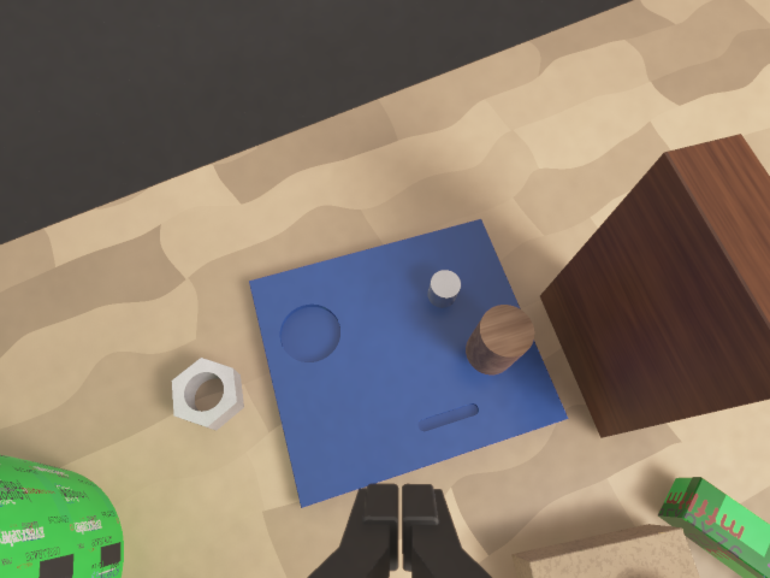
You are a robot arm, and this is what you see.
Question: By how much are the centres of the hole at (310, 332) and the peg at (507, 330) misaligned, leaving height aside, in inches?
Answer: 4.8 inches

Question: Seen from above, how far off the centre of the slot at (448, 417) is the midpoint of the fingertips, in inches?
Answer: 2.5 inches

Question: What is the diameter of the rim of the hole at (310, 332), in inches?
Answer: 1.6 inches

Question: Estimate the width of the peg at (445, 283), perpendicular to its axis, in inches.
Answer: 0.8 inches

